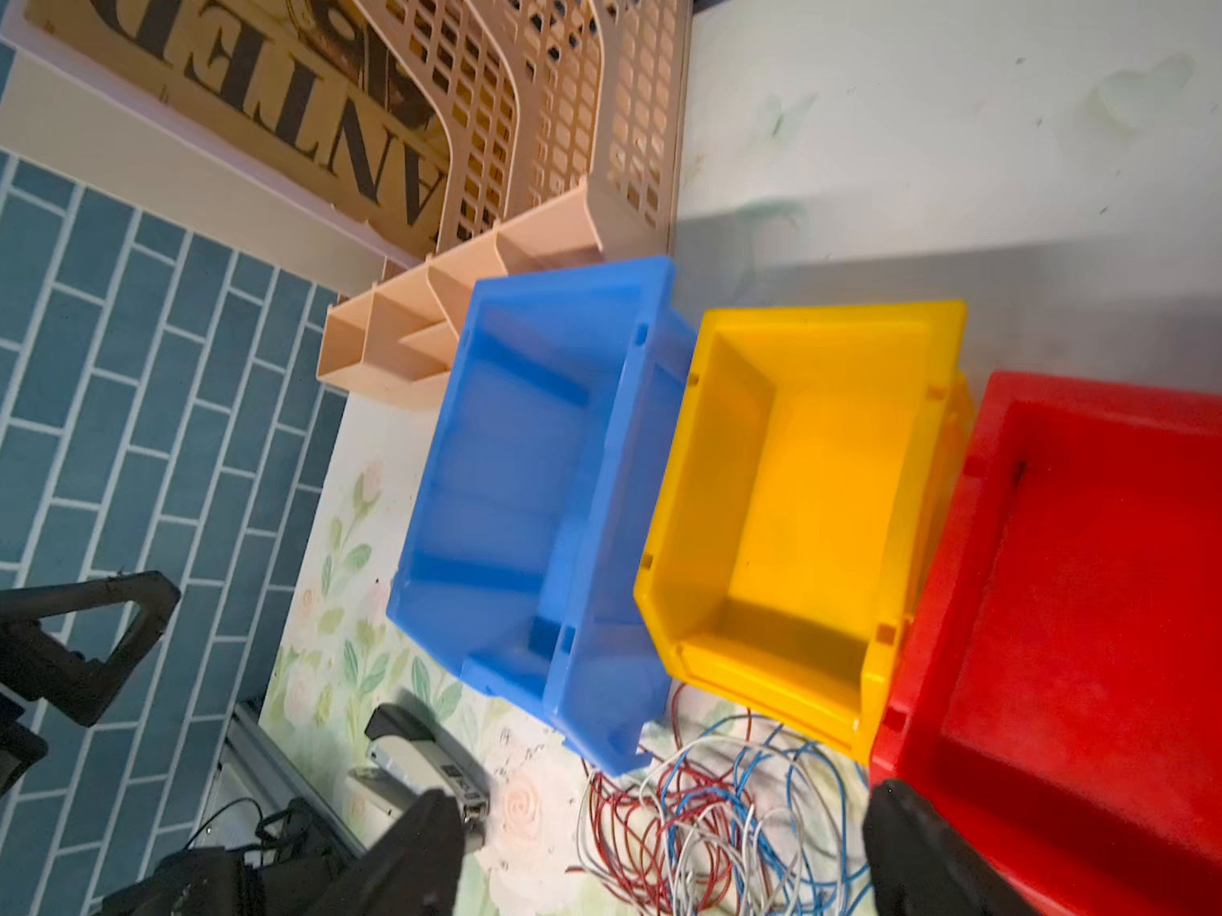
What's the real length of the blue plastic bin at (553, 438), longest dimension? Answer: approximately 240 mm
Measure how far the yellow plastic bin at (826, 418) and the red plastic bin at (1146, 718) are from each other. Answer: approximately 183 mm
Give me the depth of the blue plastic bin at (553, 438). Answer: approximately 398 mm
